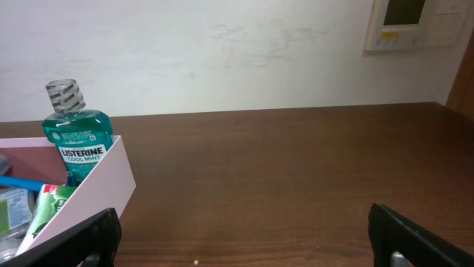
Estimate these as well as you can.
Query: Which way, left or right, would I slide the gripper in a photo edit to move it toward the teal mouthwash bottle seen at (76,127)?
Result: left
Query: Would pushing the teal mouthwash bottle seen at (76,127) toward the gripper mean moving it rightward in the camera's view?
Result: yes
Query: If the green packet seen at (55,193) were dragged vertically to the bottom of the photo, would the bottom-left quarter contain it?
Result: yes
Query: A scanner reads this picture one horizontal line at a time, beginning with the bottom line. Which of the green packet seen at (55,193) or the teal mouthwash bottle seen at (76,127) does it reach first?
Result: the green packet
